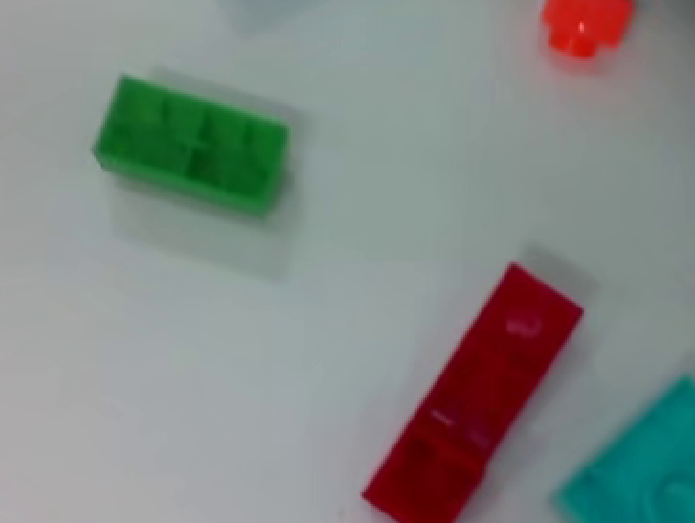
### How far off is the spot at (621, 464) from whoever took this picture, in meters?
The depth is 0.196m.

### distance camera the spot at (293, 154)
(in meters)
It's about 0.219m away.

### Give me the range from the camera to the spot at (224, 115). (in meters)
0.210m from the camera.

